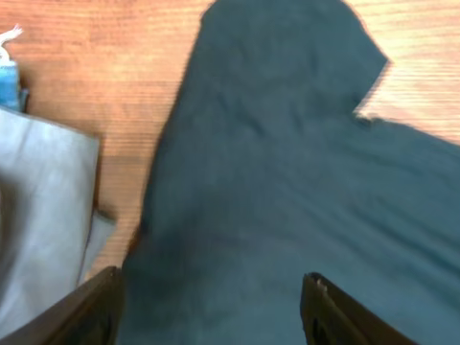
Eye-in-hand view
1. How far ahead along the tool axis is the garment @ (297, 190) from the TCP (centimeters)?
About 14.9 cm.
2. Does the garment @ (297, 190) appear on the left or right relative to the tool tip?
Right.
